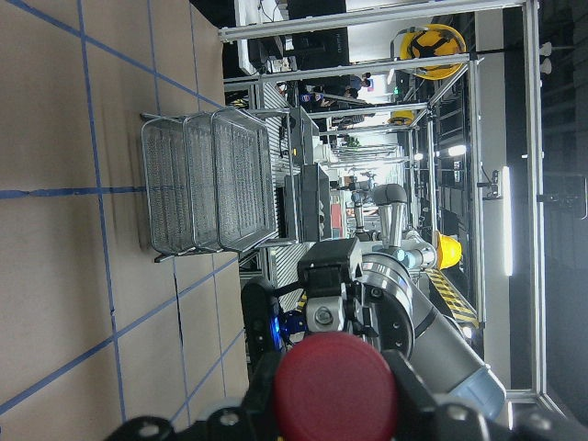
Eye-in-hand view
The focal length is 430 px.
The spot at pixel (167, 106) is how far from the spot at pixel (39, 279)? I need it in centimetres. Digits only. 50.9
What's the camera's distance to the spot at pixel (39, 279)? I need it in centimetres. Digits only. 53.1
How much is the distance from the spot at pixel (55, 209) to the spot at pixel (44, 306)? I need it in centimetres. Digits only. 12.6
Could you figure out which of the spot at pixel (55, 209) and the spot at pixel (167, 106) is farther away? spot at pixel (167, 106)
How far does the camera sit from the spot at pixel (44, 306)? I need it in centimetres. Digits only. 53.5
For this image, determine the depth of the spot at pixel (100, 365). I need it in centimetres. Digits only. 63.8
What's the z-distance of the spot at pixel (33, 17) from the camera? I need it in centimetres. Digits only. 54.4
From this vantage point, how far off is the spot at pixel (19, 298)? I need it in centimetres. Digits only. 49.8
